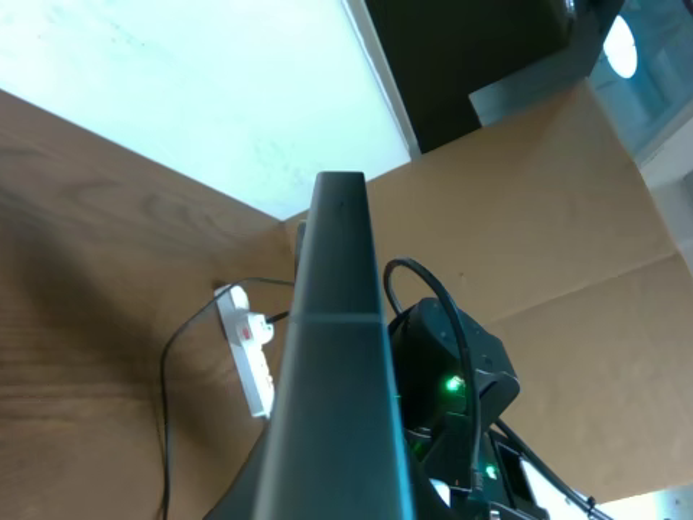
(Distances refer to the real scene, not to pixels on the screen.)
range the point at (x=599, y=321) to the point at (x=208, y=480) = 80.7 centimeters
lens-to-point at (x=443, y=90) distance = 97.6 centimeters
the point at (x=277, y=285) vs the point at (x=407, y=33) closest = the point at (x=407, y=33)
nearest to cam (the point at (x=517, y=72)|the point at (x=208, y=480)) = the point at (x=208, y=480)
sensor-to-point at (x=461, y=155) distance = 109.3 centimeters
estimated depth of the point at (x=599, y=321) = 96.0 centimeters
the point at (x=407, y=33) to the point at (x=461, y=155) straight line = 38.9 centimeters
